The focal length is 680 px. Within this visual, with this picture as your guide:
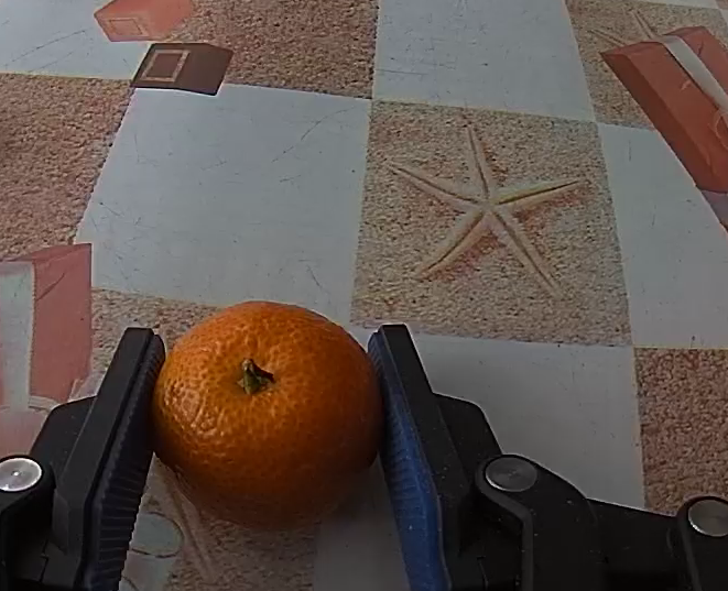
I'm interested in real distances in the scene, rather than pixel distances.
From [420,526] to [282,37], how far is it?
0.146m

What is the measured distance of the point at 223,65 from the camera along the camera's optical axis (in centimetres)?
17.4

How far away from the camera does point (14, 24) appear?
0.181m

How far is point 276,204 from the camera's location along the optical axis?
0.499 feet

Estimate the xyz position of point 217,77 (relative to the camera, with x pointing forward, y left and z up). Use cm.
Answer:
(17.2, 3.9, 5.8)

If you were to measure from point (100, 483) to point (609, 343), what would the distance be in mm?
105

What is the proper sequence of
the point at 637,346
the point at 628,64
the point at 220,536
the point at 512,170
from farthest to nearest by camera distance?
the point at 628,64 → the point at 512,170 → the point at 637,346 → the point at 220,536

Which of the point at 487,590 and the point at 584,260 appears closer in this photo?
the point at 487,590

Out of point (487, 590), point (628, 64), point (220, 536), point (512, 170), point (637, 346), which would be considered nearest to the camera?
point (487, 590)

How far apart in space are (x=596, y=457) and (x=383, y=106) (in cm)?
10.1

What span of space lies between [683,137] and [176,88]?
0.461ft

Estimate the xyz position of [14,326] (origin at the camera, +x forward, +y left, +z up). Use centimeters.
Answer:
(13.0, 7.3, -0.9)

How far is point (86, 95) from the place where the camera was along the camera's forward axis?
167mm

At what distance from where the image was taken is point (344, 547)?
115 mm

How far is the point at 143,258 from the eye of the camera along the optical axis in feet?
0.466

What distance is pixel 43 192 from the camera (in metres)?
0.149

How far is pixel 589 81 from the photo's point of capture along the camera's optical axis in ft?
0.593

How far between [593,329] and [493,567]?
0.256 ft

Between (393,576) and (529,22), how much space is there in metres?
0.161

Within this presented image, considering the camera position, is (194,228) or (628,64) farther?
(628,64)

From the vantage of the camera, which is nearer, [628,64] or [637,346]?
[637,346]

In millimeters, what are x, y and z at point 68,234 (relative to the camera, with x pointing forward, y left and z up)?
(143, 67, 12)

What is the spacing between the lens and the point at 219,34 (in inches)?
7.11
